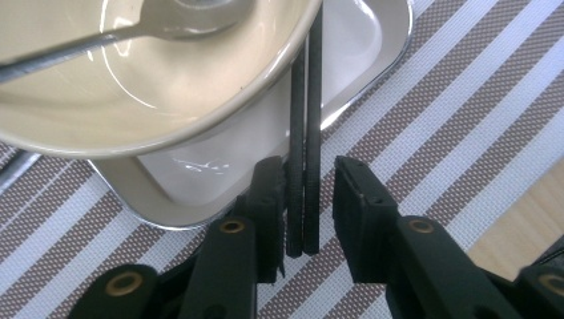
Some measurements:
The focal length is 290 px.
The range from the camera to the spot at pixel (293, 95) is 10.6 cm.
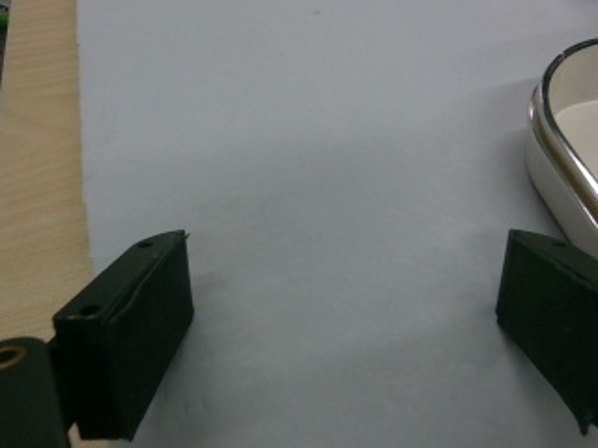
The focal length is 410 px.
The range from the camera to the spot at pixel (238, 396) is 9.5 cm.
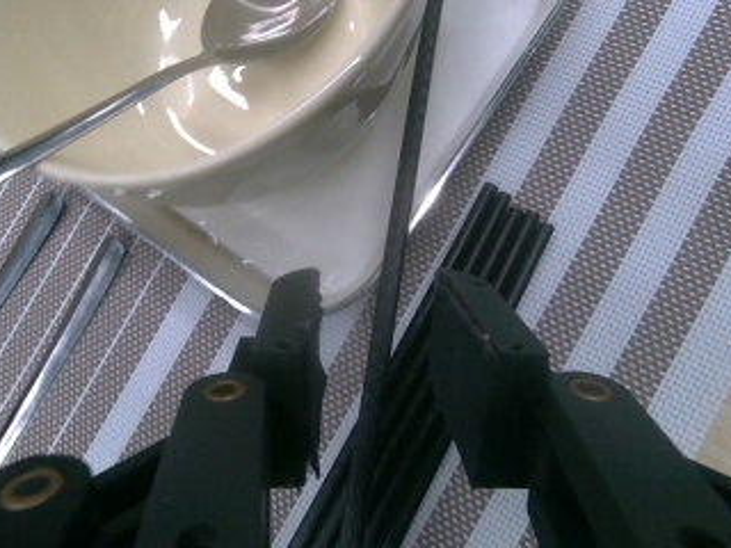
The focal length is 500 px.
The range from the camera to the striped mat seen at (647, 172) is 14.8 cm.
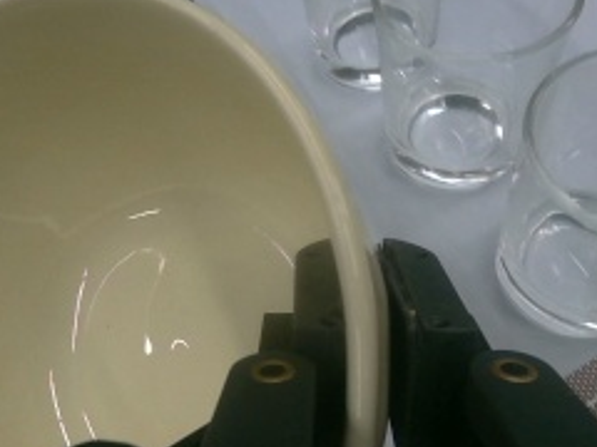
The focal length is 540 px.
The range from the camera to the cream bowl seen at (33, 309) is 17.4 cm.
